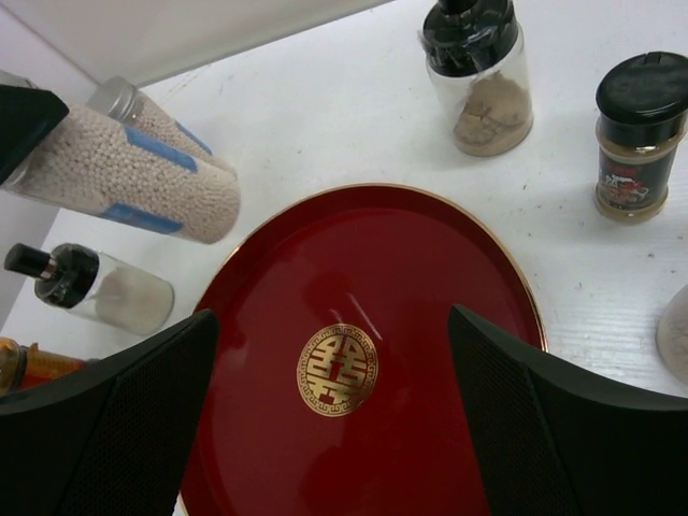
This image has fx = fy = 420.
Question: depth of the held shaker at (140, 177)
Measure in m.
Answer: 0.23 m

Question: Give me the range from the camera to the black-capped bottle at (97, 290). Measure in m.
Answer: 0.38 m

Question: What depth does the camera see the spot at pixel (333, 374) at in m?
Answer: 0.32 m

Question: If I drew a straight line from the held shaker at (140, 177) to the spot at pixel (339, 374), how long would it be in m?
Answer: 0.19 m

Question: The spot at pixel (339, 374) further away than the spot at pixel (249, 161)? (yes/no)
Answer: no

